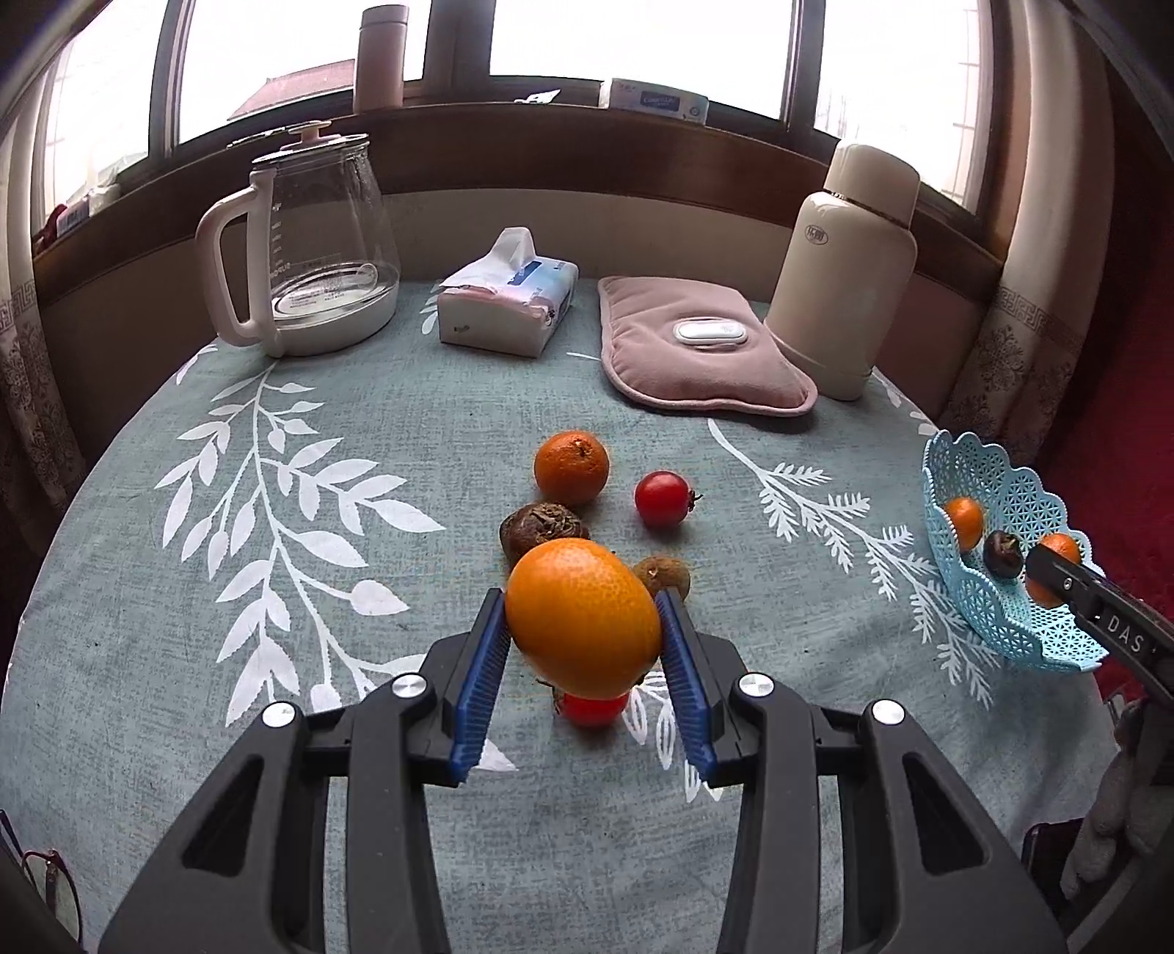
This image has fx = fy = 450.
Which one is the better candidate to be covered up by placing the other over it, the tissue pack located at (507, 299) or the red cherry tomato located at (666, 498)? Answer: the red cherry tomato
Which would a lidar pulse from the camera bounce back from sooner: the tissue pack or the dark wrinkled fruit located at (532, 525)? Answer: the dark wrinkled fruit
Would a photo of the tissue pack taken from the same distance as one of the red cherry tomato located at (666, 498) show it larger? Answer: yes
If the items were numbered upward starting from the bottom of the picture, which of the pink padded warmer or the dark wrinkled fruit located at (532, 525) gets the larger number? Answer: the pink padded warmer
